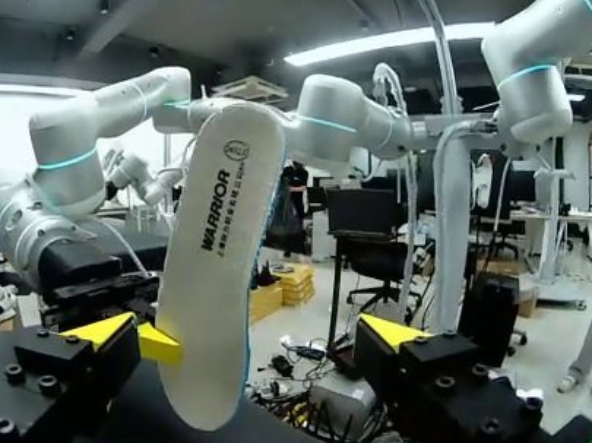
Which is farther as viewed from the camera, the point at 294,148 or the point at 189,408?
the point at 294,148

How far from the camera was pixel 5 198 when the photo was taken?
10.90 inches

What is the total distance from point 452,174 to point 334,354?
81.3cm

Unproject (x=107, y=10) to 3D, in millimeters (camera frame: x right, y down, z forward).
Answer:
(-2017, -2389, 2378)

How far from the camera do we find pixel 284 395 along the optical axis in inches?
53.41

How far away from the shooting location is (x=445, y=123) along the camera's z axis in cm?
81.4

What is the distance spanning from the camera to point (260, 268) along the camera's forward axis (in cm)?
247.2

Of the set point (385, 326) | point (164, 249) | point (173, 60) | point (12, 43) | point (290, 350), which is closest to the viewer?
point (385, 326)

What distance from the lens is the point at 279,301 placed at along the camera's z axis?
2.530 m

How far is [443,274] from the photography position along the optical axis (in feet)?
2.758

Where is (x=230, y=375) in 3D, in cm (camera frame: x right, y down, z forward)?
(-4.1, 10.5, 18.8)

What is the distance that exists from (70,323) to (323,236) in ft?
13.448

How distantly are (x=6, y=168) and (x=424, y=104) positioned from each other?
676.6 centimetres

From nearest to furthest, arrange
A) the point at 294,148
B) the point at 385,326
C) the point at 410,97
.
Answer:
the point at 385,326 < the point at 294,148 < the point at 410,97

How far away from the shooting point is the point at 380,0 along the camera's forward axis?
9.566 feet

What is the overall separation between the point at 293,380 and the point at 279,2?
3.935 metres

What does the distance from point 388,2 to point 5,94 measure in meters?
5.259

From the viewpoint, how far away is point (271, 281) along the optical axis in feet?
8.167

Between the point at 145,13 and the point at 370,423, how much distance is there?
14.834ft

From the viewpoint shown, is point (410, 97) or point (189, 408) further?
point (410, 97)

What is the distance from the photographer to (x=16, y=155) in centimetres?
286.6

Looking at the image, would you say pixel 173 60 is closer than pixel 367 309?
No

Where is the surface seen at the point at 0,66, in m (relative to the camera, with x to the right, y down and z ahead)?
(-3.724, -2.029, 2.197)
